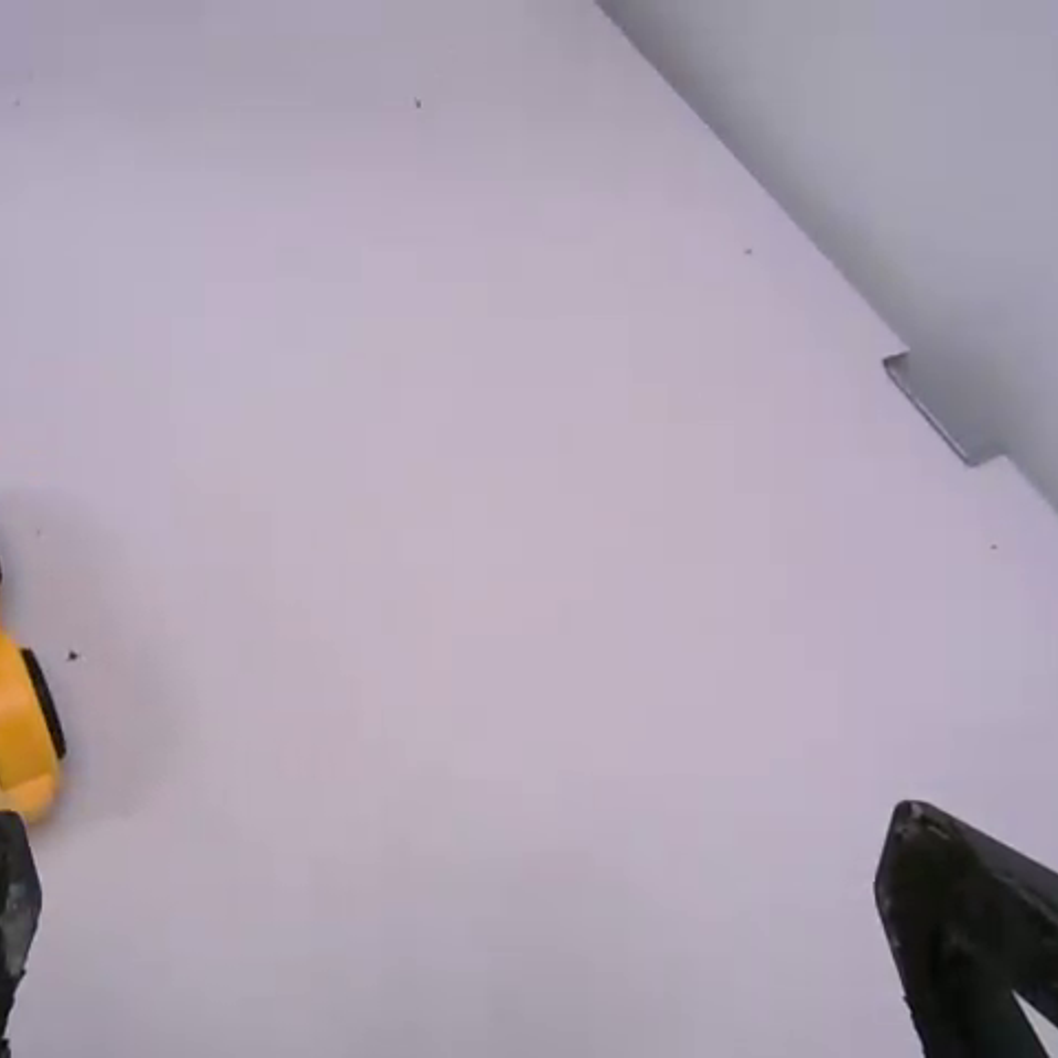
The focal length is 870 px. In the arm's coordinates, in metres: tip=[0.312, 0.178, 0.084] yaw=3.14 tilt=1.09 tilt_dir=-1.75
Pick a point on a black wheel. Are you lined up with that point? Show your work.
Black wheel: pixel (27, 655)
Spot straight below the gripper: (286, 1000)
Offset right in the image ≈ -0.067 m
Offset up in the image ≈ 0.062 m
Image right, in the arm's axes = (cos(yaw), sin(yaw)) = (cos(3.14), sin(3.14)) = (-1.000, 0.002)
Image up, in the arm's axes = (-sin(yaw), cos(yaw)) = (-0.002, -1.000)
Move = offset right · image right + offset up · image up = -0.067 · (-1.000, 0.002) + 0.062 · (-0.002, -1.000) = (0.067, -0.062) m
Goal = tip + move = (0.312, 0.178) + (0.067, -0.062) = (0.379, 0.116) m
Distance to move = √(0.067² + (-0.062)²) = 0.091 m
Lined up (within 0.02 m)? 0.091 ≥ 0.02, so no
